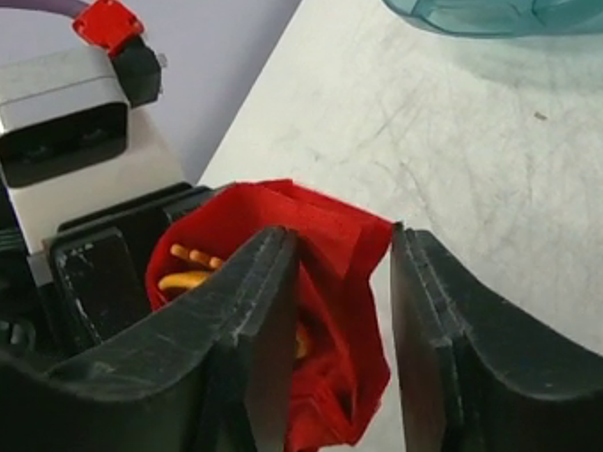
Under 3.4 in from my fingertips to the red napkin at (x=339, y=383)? Yep
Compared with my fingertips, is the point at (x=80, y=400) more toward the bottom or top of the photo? Bottom
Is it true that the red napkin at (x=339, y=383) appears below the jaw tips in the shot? Yep
